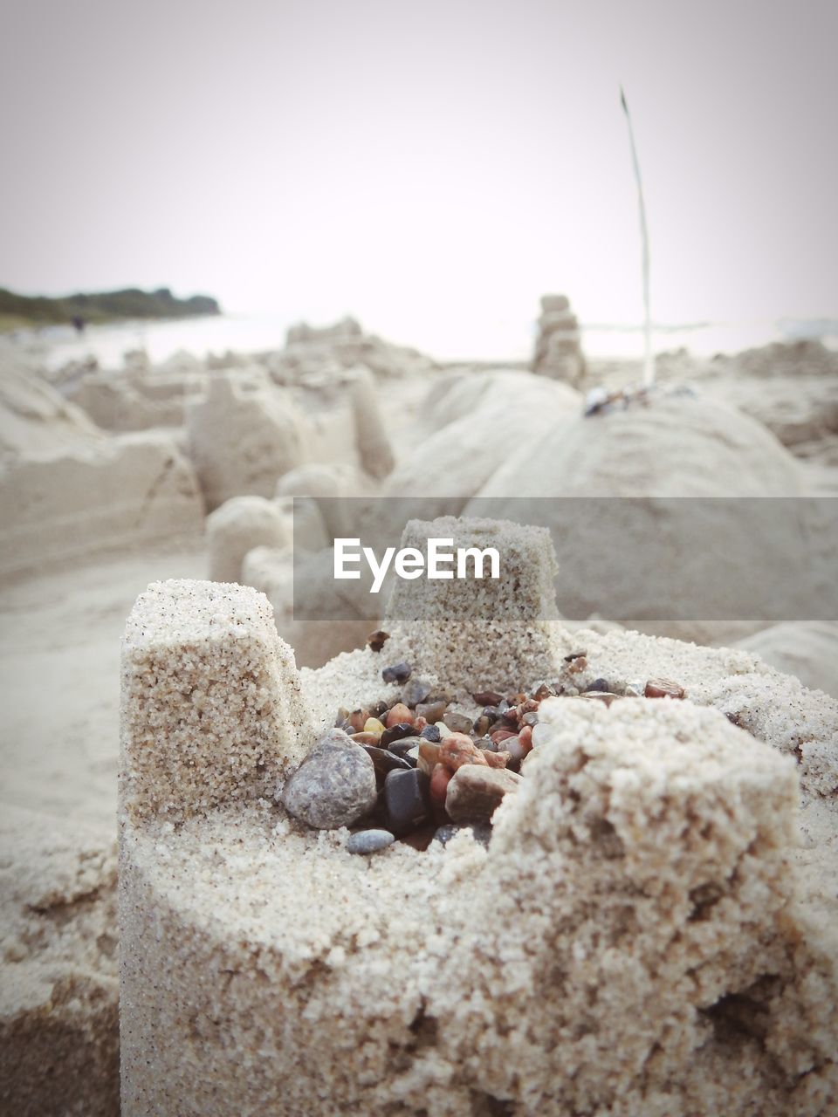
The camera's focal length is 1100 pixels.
the rounded stone located at <332, 784> depth estimate (metres):
0.26
the brown pebble located at <478, 791> width across (metres):
0.02
the sandcastle battlement located at <204, 701> width across (metres):
0.05
the rounded stone located at <332, 784> grasp width (metres):
0.02
